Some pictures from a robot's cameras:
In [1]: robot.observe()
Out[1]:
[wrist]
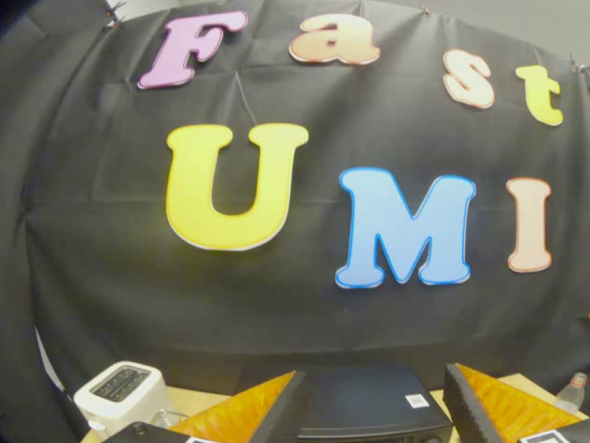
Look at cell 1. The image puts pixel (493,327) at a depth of 65.9 centimetres.
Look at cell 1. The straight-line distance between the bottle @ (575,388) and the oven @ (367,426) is 39.7 centimetres.
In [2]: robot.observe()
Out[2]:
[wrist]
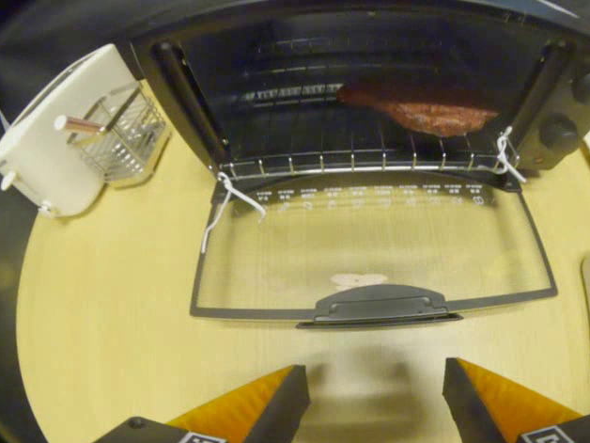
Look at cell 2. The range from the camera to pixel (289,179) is 27.4 centimetres.
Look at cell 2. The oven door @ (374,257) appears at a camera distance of 23.8 centimetres.
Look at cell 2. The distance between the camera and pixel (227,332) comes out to 23.4 centimetres.
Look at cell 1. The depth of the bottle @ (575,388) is 27.1 centimetres.
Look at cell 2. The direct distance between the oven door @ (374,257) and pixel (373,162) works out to 9.4 centimetres.
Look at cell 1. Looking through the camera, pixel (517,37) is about 71.8 centimetres away.
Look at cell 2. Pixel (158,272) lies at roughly 28.2 centimetres from the camera.
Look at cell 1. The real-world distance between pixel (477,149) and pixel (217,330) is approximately 87.2 centimetres.
